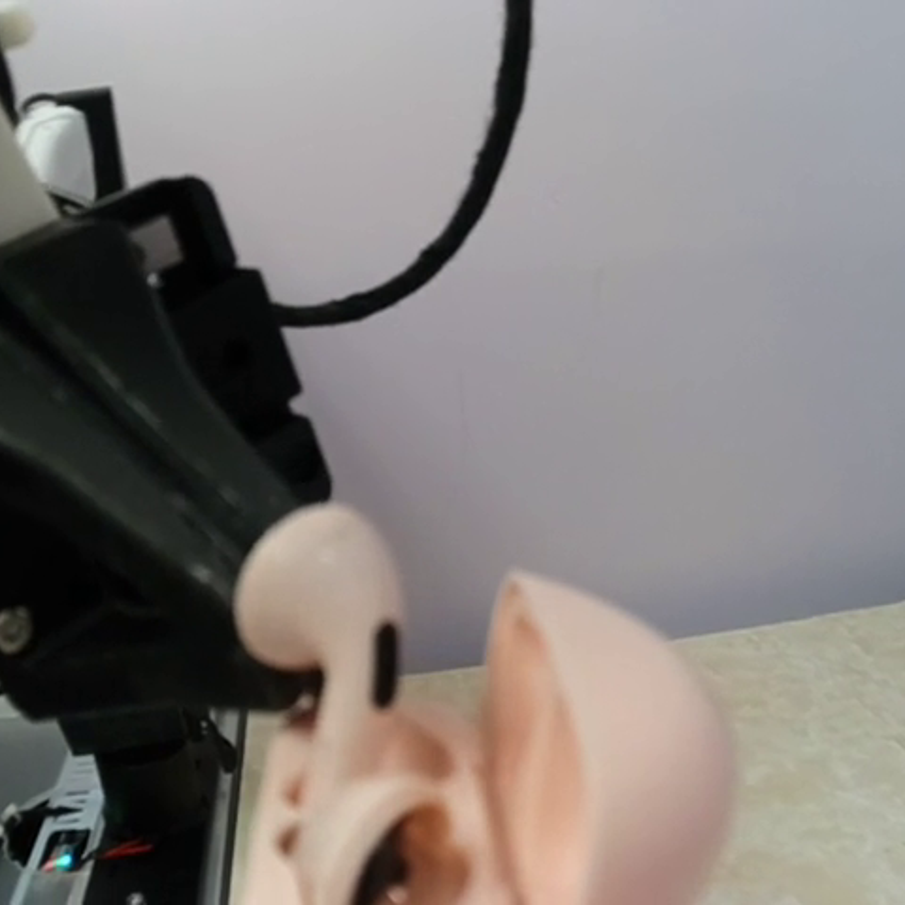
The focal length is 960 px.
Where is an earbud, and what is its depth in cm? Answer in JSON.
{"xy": [317, 592], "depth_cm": 9.0}
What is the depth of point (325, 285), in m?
0.74
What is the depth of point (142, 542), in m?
0.10
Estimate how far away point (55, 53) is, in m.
0.67
